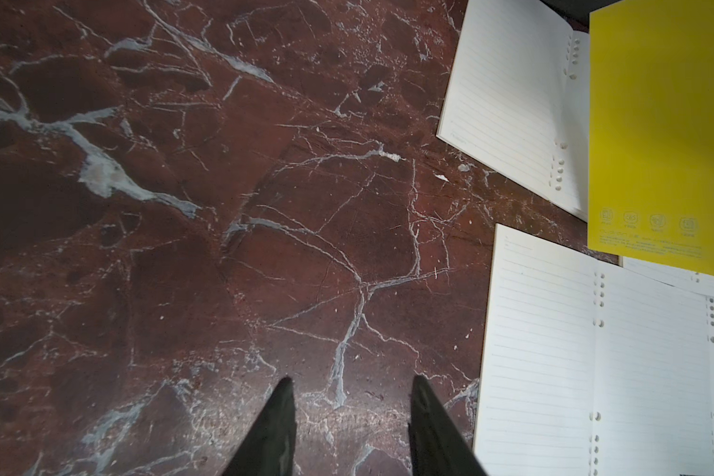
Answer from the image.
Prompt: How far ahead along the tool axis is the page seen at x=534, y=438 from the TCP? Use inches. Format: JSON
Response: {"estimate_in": 4.2}

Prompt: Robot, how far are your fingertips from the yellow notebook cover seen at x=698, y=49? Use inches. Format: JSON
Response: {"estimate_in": 13.9}

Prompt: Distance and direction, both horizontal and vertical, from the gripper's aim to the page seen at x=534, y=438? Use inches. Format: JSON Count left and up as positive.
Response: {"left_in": -6.5, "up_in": -8.5}

